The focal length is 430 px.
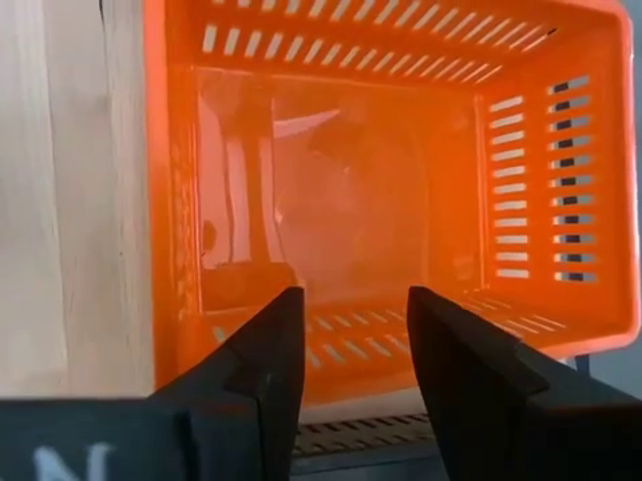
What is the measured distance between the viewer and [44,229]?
10.19 inches

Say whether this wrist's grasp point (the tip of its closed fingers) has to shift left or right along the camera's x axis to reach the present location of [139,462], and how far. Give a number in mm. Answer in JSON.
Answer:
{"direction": "left", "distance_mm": 23}

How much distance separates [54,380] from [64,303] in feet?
0.152

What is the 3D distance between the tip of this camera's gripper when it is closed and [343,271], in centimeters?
17.6

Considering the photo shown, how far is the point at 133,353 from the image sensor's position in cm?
27.6

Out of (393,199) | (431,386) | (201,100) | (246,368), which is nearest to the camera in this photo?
(246,368)

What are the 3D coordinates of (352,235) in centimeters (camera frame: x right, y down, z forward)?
(2.1, -0.3, 28.9)

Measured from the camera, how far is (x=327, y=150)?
0.929ft

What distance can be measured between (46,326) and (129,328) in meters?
0.047

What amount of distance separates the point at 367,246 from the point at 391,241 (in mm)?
19

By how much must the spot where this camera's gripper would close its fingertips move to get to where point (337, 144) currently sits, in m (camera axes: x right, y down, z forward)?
(0.003, -0.082, 0.177)

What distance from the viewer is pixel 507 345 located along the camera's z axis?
2.96 inches

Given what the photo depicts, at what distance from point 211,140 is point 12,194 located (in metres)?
0.124

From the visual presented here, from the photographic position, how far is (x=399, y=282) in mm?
301

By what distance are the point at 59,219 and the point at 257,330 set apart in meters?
0.237

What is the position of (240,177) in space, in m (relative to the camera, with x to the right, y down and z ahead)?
(-0.049, -0.038, 0.262)

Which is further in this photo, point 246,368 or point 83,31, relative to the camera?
point 83,31

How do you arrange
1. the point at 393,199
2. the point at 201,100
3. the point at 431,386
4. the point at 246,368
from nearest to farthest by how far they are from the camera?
1. the point at 246,368
2. the point at 431,386
3. the point at 201,100
4. the point at 393,199

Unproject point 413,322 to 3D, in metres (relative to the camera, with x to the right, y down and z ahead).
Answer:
(0.021, 0.019, 0.101)

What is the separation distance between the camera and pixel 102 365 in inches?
10.56

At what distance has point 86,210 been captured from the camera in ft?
0.879

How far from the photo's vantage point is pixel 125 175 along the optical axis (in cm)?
27.8

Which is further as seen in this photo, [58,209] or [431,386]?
[58,209]

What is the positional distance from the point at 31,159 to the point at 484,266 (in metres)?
0.314

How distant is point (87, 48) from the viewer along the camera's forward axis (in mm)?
271

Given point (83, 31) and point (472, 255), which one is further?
point (472, 255)

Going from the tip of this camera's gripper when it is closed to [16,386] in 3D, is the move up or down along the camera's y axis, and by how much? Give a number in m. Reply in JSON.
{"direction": "down", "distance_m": 0.068}
